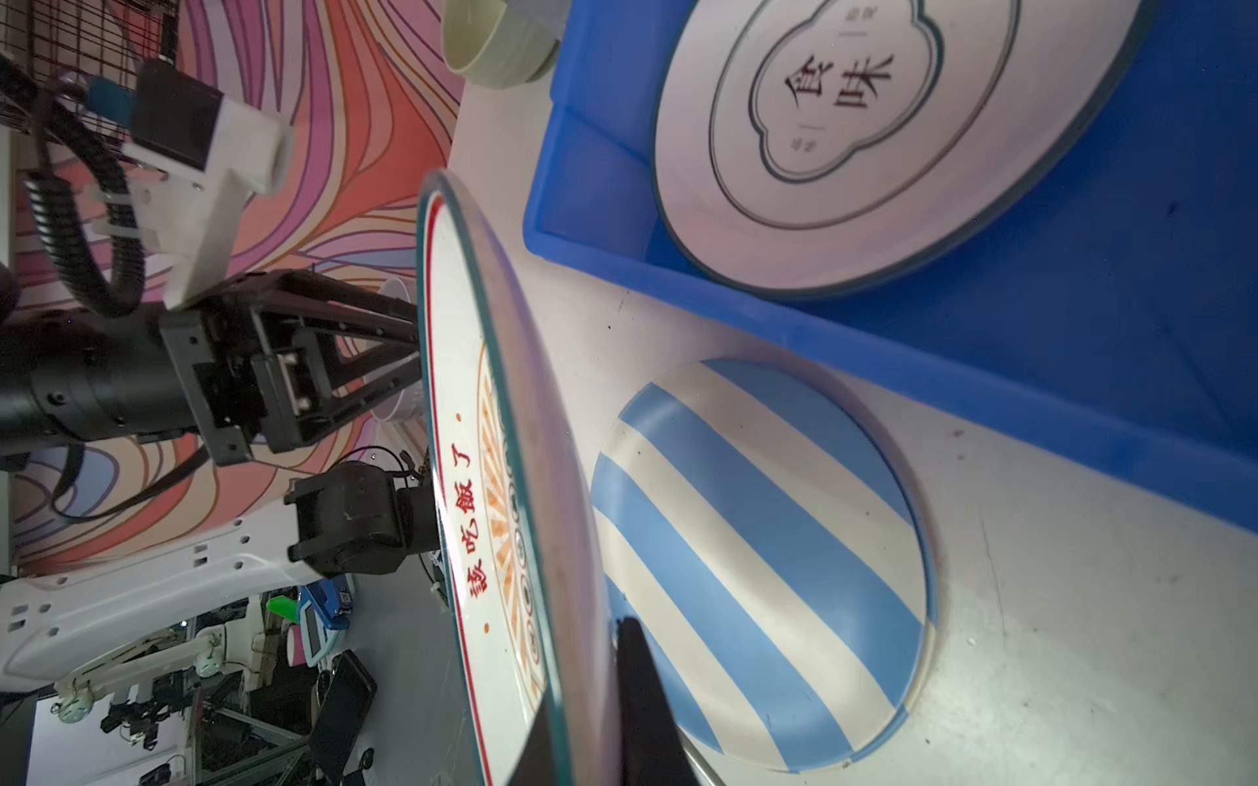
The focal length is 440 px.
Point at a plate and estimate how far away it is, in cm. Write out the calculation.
Location: (858, 124)
Edge pixels: (654, 147), (1067, 147)
Size in the image = 1067 - 654 = 413 px
True size ≈ 18.2 cm
Depth = focal length * true size / size in the image = 440 * 18.2 / 413 = 19.4 cm
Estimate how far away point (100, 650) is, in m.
0.324
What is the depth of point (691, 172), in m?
0.259
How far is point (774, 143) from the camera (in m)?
0.233
